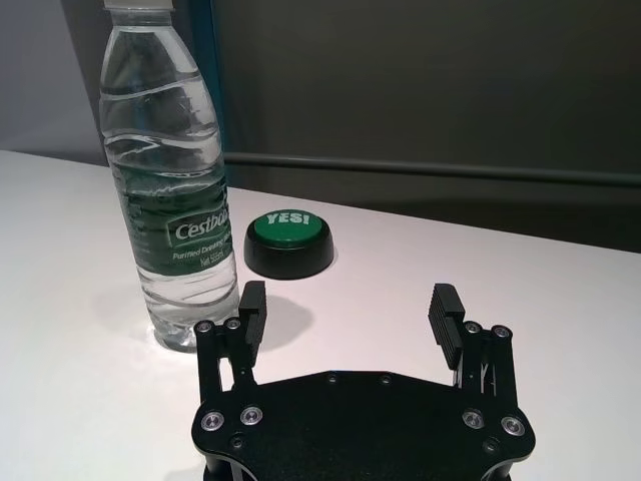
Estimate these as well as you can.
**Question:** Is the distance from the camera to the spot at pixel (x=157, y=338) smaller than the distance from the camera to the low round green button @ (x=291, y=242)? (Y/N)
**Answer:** Y.

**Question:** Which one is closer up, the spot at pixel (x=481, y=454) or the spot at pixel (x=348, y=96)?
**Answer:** The spot at pixel (x=481, y=454).

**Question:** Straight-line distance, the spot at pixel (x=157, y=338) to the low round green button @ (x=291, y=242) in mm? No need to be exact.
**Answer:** Approx. 131 millimeters.

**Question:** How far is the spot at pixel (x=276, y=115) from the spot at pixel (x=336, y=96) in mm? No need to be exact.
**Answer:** Approx. 128 millimeters.

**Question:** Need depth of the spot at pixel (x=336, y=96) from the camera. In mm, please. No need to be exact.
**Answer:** Approx. 718 millimeters.

